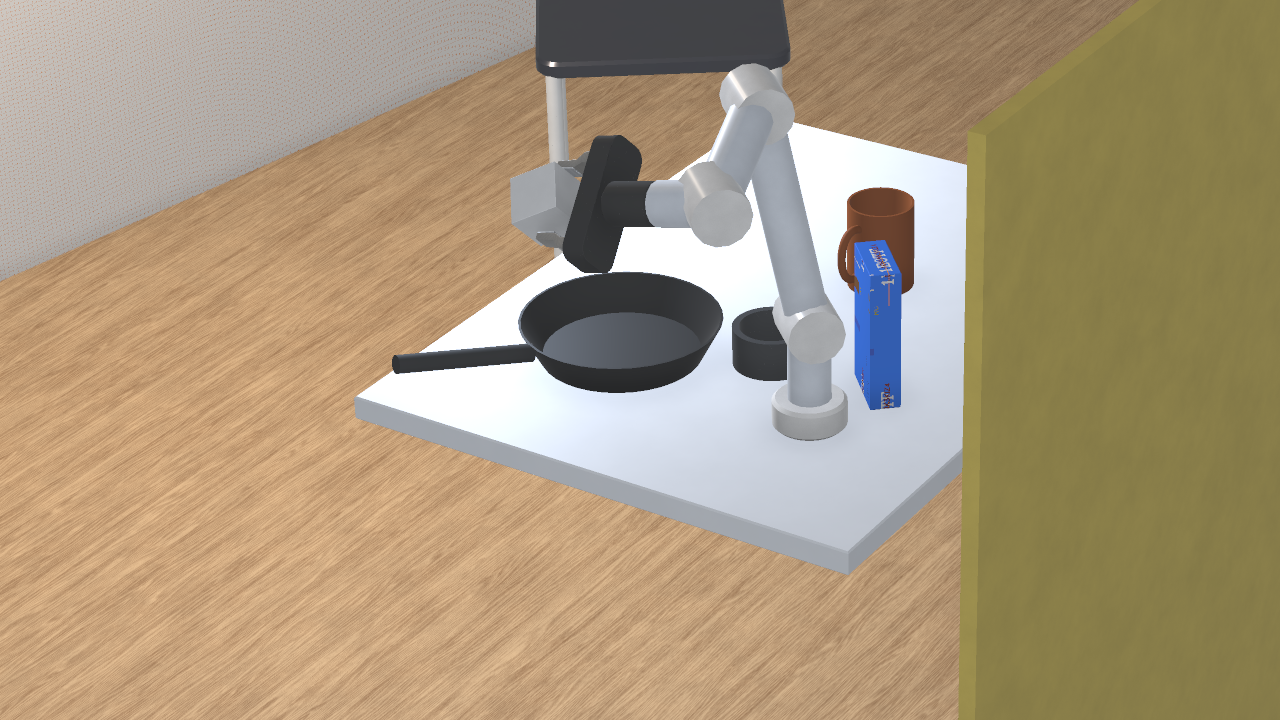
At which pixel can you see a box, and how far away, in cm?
(878,324), 380.3 cm

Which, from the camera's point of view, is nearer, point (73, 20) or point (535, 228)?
point (535, 228)

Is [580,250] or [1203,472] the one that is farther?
[1203,472]

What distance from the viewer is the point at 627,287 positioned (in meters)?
4.073

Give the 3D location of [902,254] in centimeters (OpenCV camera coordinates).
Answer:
(31.4, -12.6, 407.3)

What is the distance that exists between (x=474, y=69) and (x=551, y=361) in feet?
10.150

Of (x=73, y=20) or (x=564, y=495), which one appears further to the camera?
(x=73, y=20)

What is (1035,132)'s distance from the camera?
3.345m

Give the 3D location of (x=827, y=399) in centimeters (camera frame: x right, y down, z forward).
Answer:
(20.9, 4.4, 380.1)

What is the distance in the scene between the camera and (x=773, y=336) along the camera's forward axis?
398.9cm

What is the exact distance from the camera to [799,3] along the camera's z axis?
23.610 ft

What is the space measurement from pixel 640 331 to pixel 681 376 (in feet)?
0.404

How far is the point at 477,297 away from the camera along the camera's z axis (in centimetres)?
607.4

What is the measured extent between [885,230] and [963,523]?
0.660 meters

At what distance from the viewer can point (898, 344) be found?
12.532 feet

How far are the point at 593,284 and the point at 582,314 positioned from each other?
39 mm

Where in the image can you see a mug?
[879, 223]

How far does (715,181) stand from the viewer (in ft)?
11.417

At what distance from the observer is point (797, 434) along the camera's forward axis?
3795 millimetres
